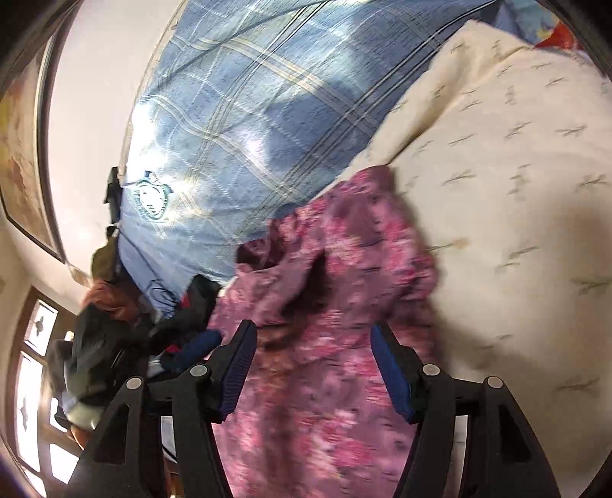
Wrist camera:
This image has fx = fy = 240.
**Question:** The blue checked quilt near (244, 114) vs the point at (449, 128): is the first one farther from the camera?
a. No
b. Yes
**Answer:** b

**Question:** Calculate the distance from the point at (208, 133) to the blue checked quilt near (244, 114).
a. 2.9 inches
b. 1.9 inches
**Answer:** a

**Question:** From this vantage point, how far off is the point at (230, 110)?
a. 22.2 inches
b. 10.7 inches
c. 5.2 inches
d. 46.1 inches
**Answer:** b

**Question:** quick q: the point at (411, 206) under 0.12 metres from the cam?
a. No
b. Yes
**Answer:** a

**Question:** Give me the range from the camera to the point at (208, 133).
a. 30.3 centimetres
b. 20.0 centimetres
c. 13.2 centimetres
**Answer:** a

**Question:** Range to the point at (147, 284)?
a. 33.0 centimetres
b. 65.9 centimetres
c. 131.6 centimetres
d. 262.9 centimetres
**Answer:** b

